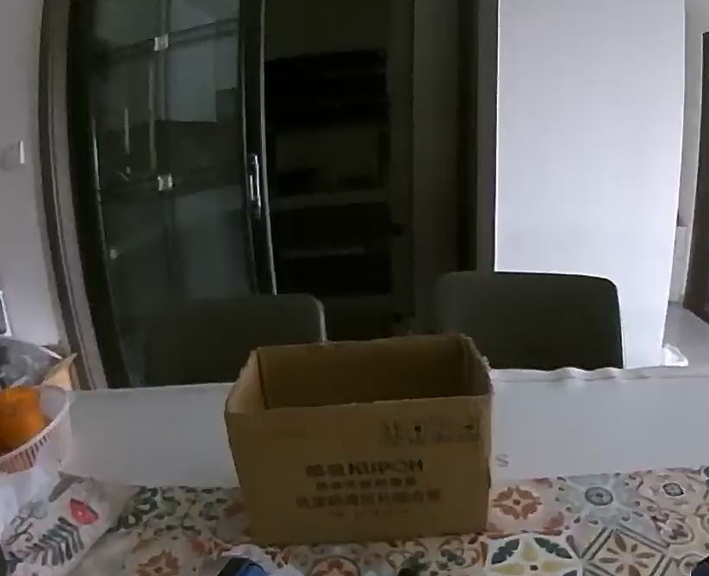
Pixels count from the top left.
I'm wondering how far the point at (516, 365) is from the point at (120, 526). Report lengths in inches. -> 29.0 inches
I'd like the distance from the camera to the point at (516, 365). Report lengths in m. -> 0.959 metres
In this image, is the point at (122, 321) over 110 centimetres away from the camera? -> Yes
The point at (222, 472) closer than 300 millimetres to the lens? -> No
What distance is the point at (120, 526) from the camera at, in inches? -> 20.7 inches
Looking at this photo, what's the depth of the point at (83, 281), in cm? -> 186.8 centimetres
